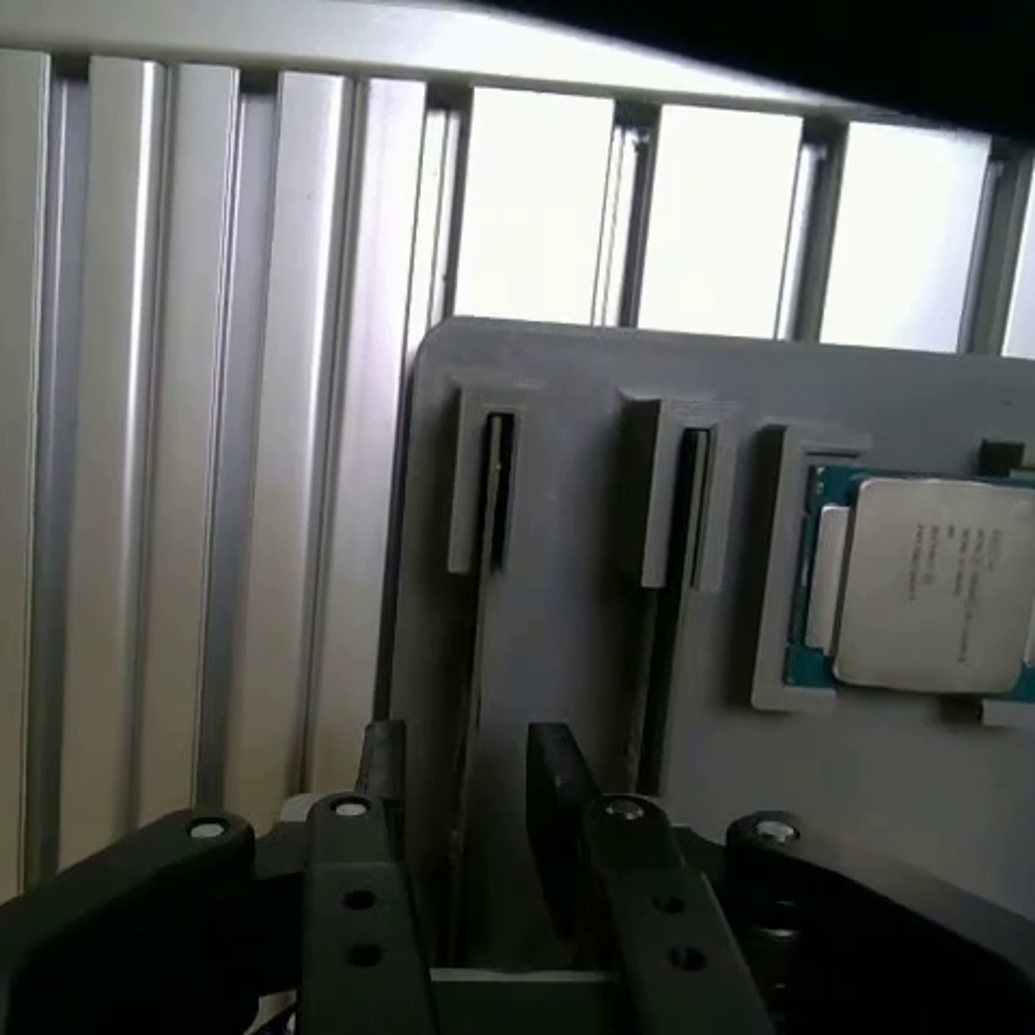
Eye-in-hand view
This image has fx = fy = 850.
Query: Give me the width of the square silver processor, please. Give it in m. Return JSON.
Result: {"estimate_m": 0.038}
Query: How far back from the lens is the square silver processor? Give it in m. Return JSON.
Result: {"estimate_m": 0.165}
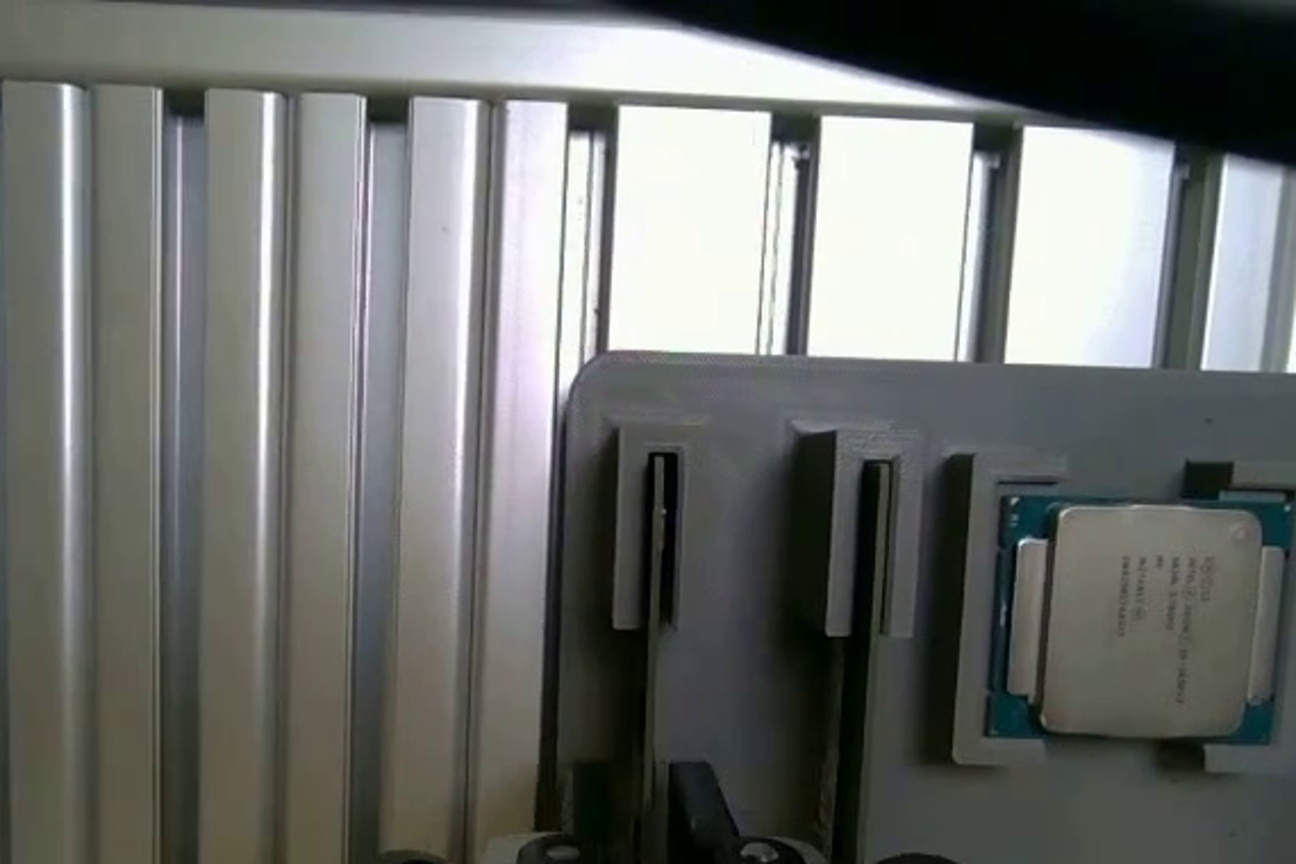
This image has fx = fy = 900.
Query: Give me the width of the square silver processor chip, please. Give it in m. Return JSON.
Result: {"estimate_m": 0.039}
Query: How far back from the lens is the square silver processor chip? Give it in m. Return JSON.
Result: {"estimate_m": 0.160}
